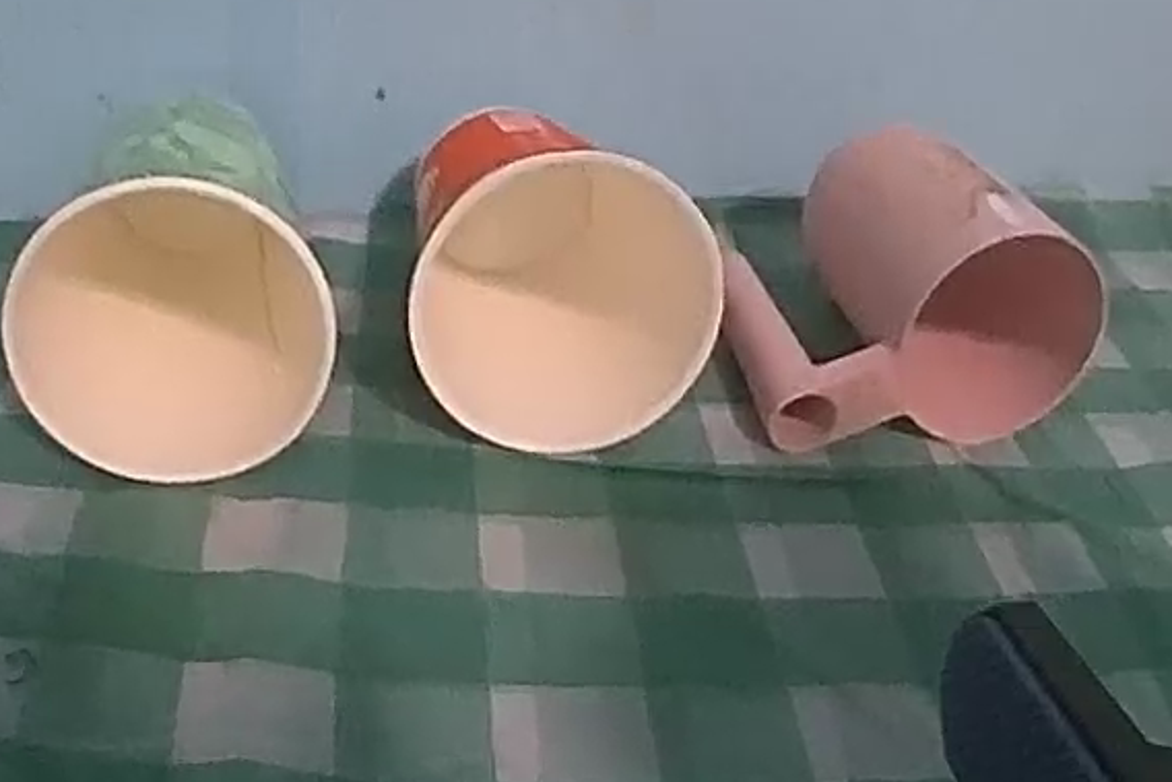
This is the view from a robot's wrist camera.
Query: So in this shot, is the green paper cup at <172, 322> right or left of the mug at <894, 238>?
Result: left
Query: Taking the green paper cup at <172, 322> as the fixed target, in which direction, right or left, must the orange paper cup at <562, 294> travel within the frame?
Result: left
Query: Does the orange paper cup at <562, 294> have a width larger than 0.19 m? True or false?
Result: false
